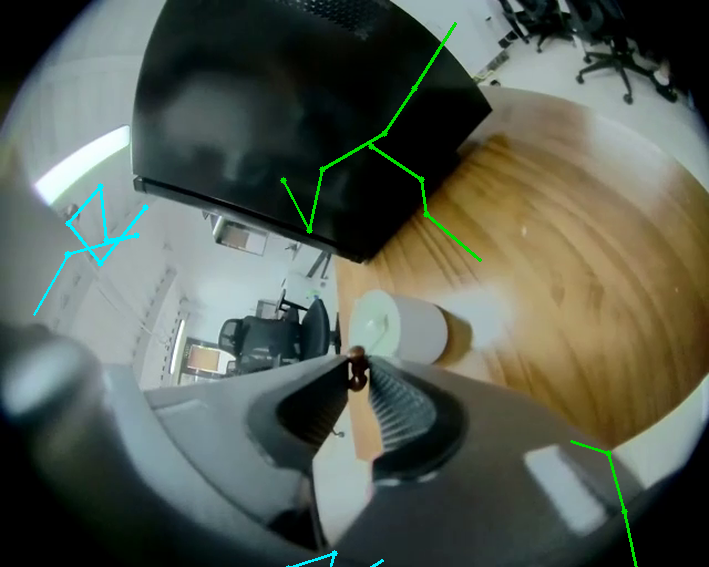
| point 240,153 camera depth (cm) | 16.1 |
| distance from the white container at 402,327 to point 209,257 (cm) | 345.4 |
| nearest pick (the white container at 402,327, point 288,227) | white container at 402,327 |
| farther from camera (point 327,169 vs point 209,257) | point 209,257 |
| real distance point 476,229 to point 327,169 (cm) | 21.3 |
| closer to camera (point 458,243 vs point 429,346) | point 429,346 |
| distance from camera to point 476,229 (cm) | 18.0 |
